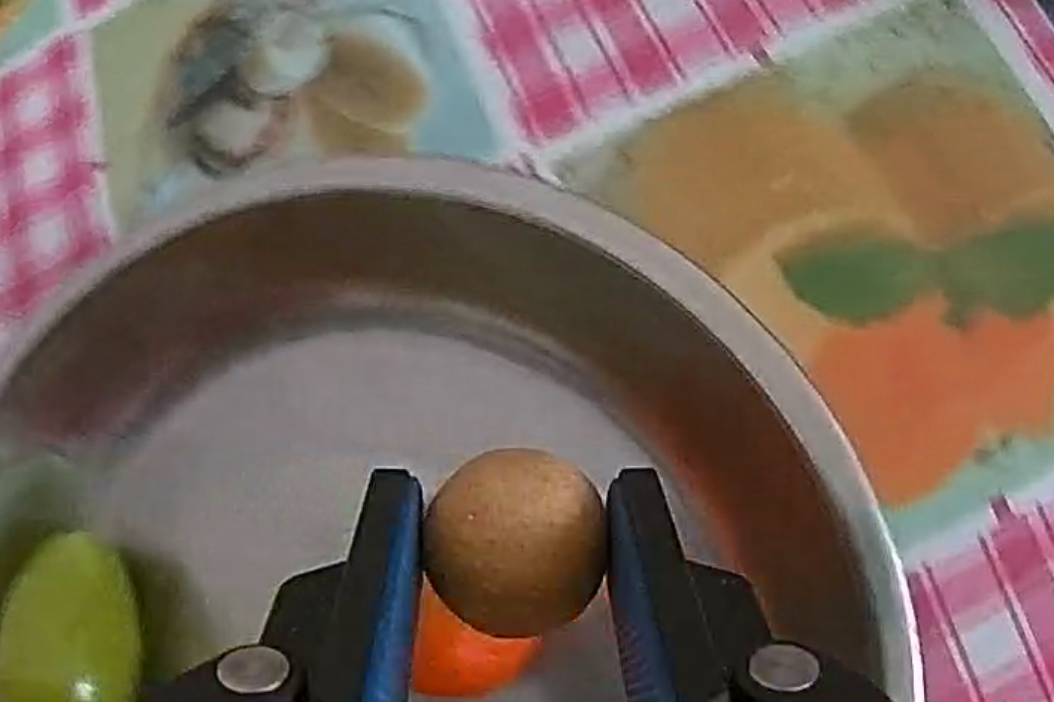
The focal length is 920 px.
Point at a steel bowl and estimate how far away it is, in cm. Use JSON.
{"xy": [329, 323], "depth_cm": 21.4}
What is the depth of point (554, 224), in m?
0.177
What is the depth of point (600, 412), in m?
0.190
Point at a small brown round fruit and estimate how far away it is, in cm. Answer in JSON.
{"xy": [511, 526], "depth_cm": 10.9}
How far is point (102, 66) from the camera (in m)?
0.273
